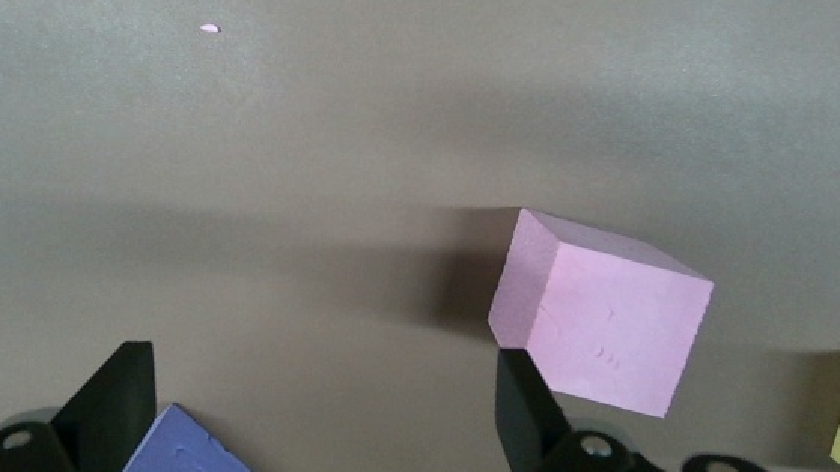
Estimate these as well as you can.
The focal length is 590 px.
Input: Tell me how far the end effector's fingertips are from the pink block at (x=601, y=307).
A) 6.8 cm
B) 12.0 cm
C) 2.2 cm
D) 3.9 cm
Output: B)
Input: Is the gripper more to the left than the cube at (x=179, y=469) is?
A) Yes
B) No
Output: B)
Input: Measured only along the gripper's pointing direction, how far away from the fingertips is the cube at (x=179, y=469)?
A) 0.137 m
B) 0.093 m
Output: B)
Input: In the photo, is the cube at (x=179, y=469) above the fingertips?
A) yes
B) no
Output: B)
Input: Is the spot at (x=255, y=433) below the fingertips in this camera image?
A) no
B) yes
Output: B)
